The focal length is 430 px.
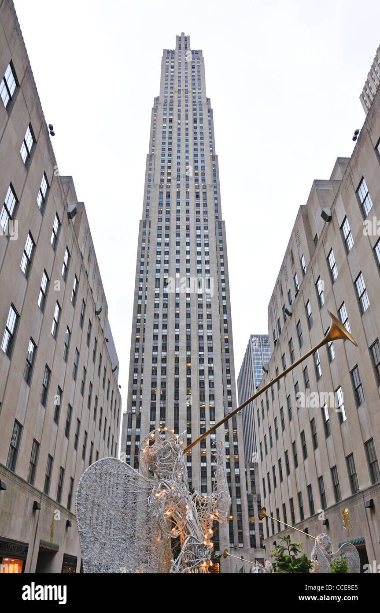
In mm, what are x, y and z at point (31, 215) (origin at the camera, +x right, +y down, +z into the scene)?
(-8807, -5066, 24125)

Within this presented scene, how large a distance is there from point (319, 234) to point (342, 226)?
702 centimetres

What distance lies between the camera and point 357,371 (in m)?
26.2

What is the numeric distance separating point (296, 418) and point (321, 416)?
253 inches

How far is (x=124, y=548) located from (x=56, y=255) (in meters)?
22.7

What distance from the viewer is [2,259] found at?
790 inches

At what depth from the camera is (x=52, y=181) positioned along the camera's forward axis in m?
28.0

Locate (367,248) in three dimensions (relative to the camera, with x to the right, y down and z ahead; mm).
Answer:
(9965, -3260, 24375)

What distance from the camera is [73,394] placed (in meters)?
34.1

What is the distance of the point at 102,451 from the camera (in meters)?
46.4

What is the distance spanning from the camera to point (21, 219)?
2238cm

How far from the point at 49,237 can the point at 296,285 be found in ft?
79.4

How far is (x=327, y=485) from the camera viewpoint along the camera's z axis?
101ft

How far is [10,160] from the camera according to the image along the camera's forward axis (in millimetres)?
20672

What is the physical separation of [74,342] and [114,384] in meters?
21.2

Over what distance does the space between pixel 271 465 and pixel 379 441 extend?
27.7 m

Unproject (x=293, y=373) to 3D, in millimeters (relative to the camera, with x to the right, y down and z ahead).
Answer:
(9637, 6240, 40500)

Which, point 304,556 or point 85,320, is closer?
point 304,556

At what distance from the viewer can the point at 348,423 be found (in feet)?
89.3
